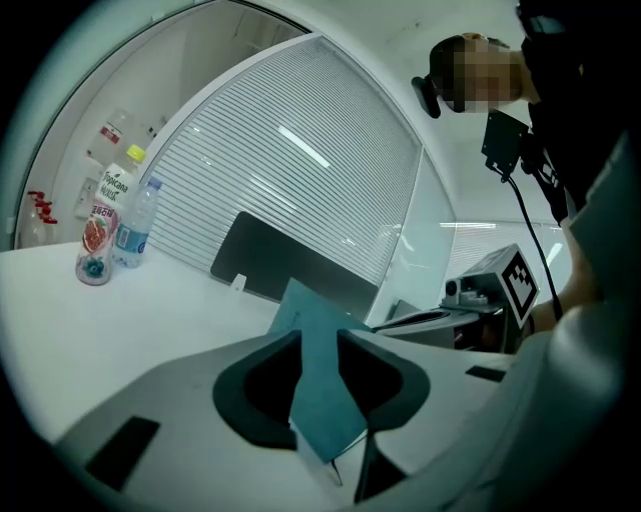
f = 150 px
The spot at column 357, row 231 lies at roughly 75 centimeters from the camera.
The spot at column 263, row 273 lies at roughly 51 centimeters from the camera.
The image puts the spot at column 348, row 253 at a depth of 73 centimeters.
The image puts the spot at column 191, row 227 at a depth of 41 centimeters.
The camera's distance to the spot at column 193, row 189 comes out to 39 centimeters.
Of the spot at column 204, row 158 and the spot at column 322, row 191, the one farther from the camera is the spot at column 322, row 191.
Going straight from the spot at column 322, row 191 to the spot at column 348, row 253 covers 32 centimeters.
